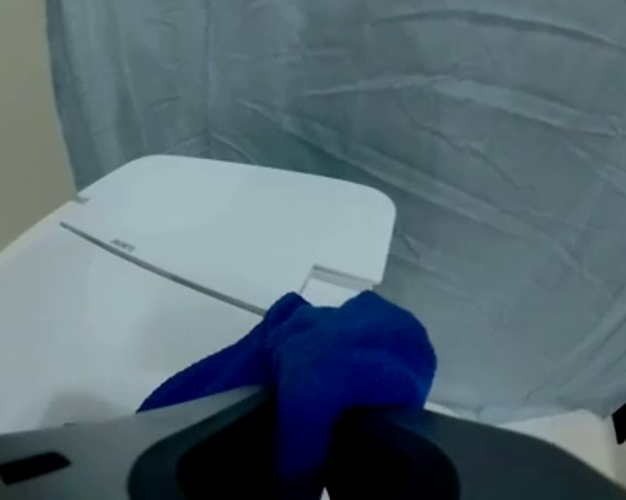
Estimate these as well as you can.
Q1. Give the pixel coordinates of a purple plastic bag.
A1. This photo doesn't show any purple plastic bag.

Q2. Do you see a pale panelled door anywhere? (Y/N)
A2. N

Q3. What depth does the camera see the cloth at pixel 332,358 at?
A3. 9.3 centimeters

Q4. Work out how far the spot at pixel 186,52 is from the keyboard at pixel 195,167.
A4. I'd need a view that shows the keyboard, and this one doesn't.

Q5. 7 centimeters: is the spot at pixel 330,341 farther than that from the camera? (Y/N)
A5. Y

